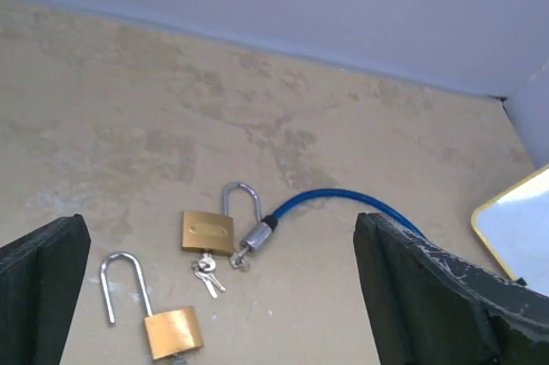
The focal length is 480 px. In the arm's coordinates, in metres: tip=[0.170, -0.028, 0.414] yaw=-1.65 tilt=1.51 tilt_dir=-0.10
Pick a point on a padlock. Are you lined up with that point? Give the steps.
Padlock: pixel (174, 333)
Where the gripper would land if lowered straight down: below the image
Error right in the image ≈ 0.066 m
Error up in the image ≈ 0.090 m
Image right, in the arm's axes = (cos(yaw), sin(yaw)) = (cos(-1.65), sin(-1.65)) = (-0.079, -0.997)
Image up, in the arm's axes = (-sin(yaw), cos(yaw)) = (0.997, -0.079)
Move = error right × image right + error up × image up = 0.066 × (-0.079, -0.997) + 0.090 × (0.997, -0.079) = (0.085, -0.073) m
Target = tip + move = (0.170, -0.028) + (0.085, -0.073) = (0.255, -0.101) m
Distance to move = √(0.085² + (-0.073)²) = 0.112 m
Lined up (within 0.02 m)? 0.112 ≥ 0.02, so no
